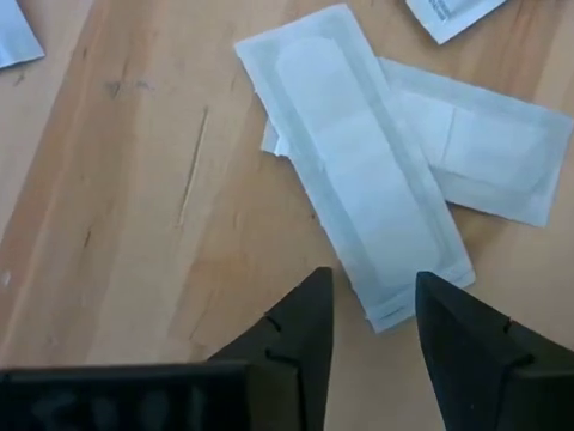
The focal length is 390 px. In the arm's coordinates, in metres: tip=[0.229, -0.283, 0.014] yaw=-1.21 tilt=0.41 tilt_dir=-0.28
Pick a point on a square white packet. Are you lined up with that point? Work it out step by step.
Square white packet: at (330, 101)
Spot straight below the gripper: (377, 285)
Offset right in the picture: about -0.014 m
Offset up in the picture: about 0.051 m
Picture right, in the arm's axes = (cos(yaw), sin(yaw)) = (cos(-1.21), sin(-1.21)) = (0.353, -0.936)
Picture up, in the arm's axes = (-sin(yaw), cos(yaw)) = (0.936, 0.353)
Move = offset right * picture right + offset up * picture up = -0.014 * (0.353, -0.936) + 0.051 * (0.936, 0.353) = (0.043, 0.031) m
Target = tip + move = (0.229, -0.283) + (0.043, 0.031) = (0.272, -0.252) m
Distance to move = sqrt(0.043^2 + 0.031^2) = 0.053 m
Lined up (within 0.02 m)? 0.053 >= 0.02, so no
